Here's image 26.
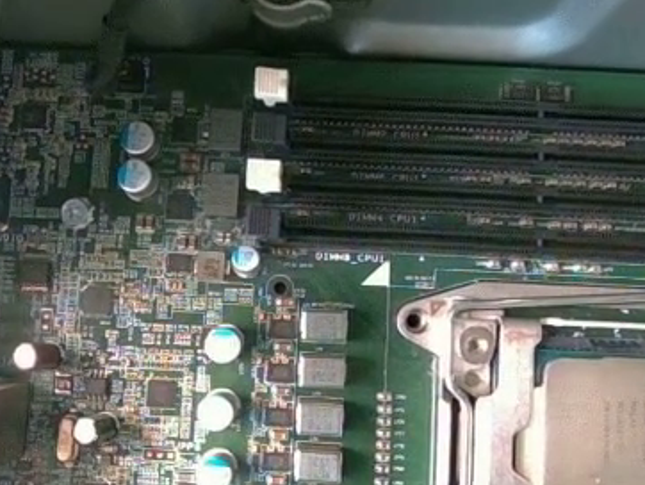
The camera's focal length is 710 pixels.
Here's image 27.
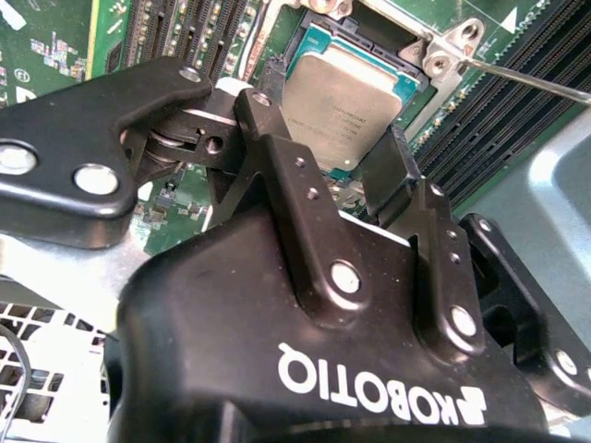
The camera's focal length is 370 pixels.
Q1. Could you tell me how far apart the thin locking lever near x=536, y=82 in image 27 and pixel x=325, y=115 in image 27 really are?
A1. about 6.8 cm

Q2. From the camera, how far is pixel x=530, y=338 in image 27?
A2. about 8.4 cm

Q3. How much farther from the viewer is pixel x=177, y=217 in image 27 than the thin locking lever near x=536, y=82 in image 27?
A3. about 8.9 cm

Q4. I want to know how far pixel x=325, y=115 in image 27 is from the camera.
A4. about 14.0 cm

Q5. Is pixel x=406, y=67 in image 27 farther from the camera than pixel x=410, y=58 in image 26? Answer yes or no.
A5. no

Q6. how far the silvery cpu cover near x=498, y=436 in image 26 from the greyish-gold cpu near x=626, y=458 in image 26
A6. about 2.8 cm

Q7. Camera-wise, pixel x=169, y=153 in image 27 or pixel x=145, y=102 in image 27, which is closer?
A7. pixel x=145, y=102 in image 27

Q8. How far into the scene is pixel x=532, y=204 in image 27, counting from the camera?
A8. about 15.6 cm

